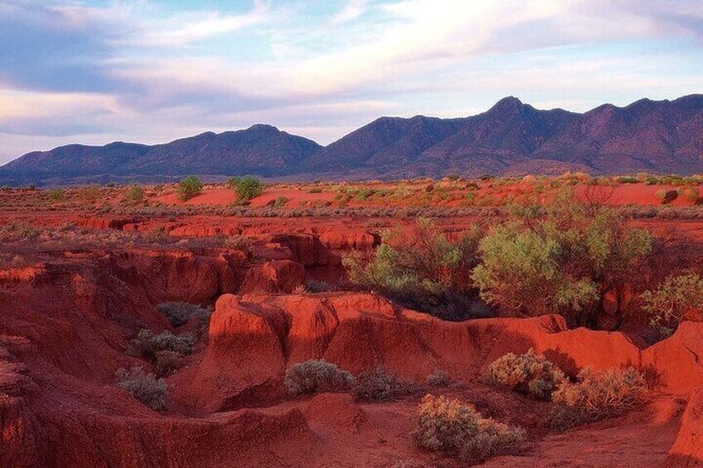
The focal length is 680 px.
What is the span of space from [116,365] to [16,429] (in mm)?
7370

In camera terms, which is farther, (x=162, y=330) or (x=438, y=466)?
(x=162, y=330)

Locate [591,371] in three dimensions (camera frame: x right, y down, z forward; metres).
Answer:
(4.20, 2.41, 11.95)

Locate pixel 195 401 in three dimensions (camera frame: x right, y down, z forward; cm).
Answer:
(-282, 302, 1233)

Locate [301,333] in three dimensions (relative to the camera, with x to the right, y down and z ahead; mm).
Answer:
(-1006, 1995, 13711)

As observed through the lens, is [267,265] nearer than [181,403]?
No

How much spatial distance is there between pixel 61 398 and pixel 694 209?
4070 cm

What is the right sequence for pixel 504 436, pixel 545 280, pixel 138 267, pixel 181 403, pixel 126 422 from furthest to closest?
pixel 138 267 > pixel 545 280 > pixel 181 403 > pixel 504 436 > pixel 126 422

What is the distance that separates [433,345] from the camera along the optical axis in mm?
13828

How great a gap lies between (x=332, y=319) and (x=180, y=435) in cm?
617

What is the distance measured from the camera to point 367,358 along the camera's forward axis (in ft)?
44.2

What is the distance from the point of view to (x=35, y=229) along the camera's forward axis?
93.5 ft

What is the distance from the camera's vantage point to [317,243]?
1178 inches

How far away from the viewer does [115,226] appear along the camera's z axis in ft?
125

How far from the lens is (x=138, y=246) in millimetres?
23812

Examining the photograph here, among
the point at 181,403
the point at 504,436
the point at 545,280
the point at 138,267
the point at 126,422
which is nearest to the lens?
the point at 126,422

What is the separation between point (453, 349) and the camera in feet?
45.0

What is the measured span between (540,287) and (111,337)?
396 inches

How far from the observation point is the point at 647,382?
11.9 metres

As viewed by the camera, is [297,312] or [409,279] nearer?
[297,312]

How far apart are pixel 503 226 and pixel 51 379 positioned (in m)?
14.4

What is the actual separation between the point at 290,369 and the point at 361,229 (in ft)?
66.1

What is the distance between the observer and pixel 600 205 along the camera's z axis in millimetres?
18578
